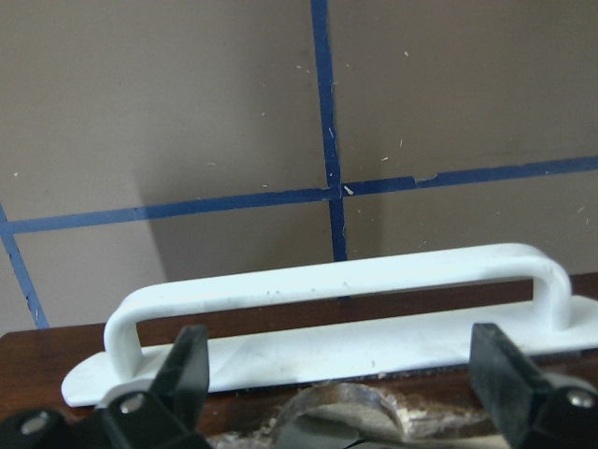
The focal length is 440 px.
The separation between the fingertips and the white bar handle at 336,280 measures 1.8 cm.
